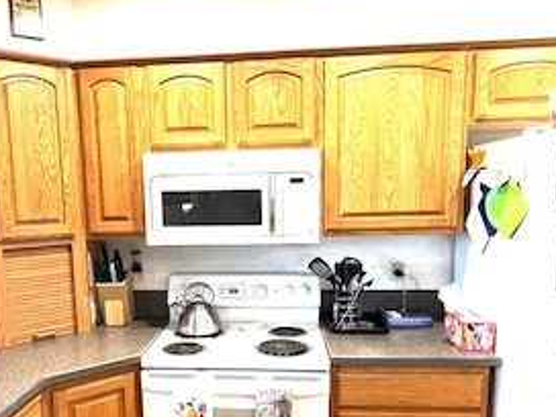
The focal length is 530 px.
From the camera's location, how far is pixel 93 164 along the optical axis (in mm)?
2250

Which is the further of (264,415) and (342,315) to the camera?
(342,315)

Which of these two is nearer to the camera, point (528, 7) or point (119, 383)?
point (119, 383)

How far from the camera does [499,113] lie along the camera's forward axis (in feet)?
7.39

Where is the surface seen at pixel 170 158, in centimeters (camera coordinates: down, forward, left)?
(-19, 218, 45)

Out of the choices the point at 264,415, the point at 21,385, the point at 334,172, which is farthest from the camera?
the point at 334,172

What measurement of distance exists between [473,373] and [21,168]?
1.91 meters

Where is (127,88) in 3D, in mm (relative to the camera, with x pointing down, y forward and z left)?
(-485, 2247, 643)

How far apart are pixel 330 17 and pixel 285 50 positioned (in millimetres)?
225

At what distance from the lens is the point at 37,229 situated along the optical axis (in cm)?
208

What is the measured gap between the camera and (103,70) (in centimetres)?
225

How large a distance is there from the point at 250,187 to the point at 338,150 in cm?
40

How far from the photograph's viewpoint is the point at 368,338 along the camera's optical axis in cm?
222

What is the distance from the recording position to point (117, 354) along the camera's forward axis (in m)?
1.96

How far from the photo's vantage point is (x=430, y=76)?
88.5 inches

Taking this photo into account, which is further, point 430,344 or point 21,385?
point 430,344

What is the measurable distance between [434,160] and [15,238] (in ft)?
5.62

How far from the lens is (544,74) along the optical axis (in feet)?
7.36

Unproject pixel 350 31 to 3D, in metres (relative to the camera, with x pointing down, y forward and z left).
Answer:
(-0.69, 2.28, -0.27)

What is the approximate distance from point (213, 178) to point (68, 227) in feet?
2.15

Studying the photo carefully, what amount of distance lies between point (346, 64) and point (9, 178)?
1.41 metres

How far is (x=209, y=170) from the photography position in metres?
2.16

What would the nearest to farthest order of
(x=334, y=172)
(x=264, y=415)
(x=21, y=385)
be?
1. (x=21, y=385)
2. (x=264, y=415)
3. (x=334, y=172)
